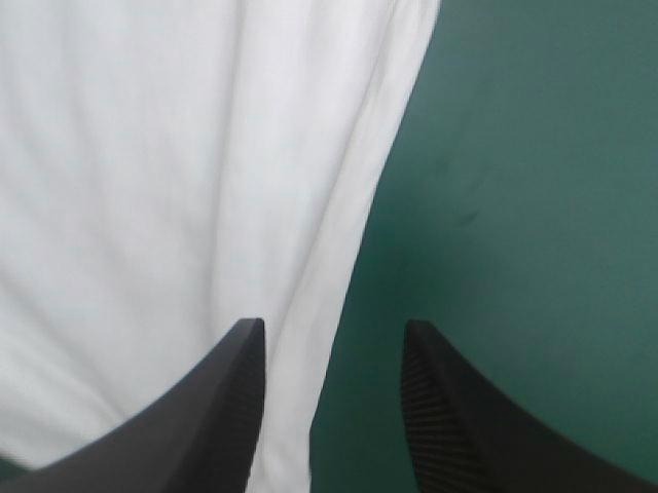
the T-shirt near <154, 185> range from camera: 8in
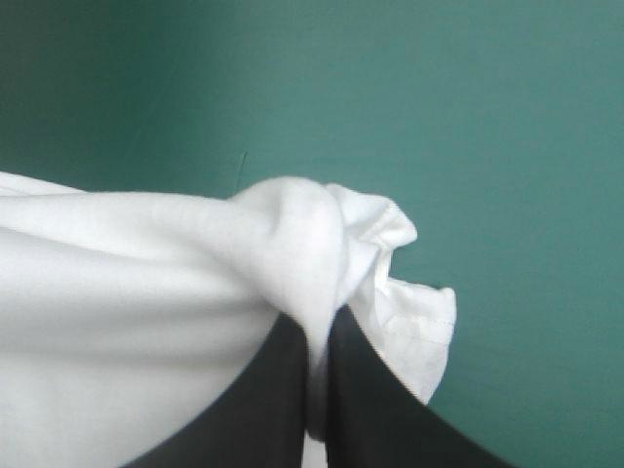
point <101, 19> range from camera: 8in
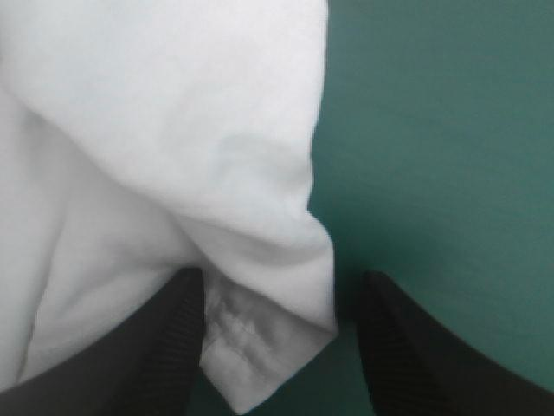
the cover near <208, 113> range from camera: 4in
